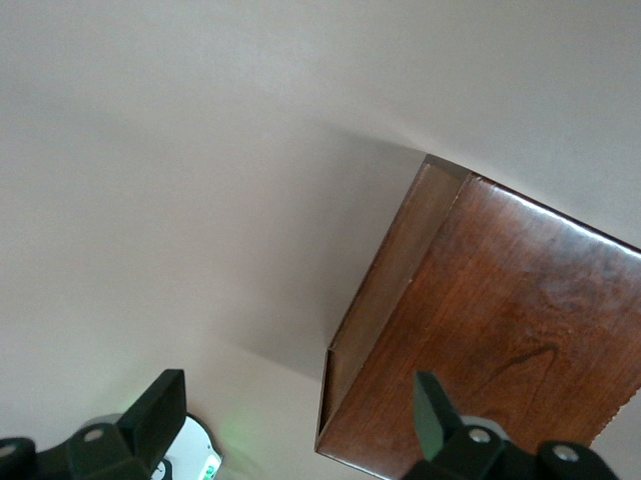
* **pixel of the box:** <500, 331>
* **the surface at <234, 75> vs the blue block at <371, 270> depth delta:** Can't see any blue block.
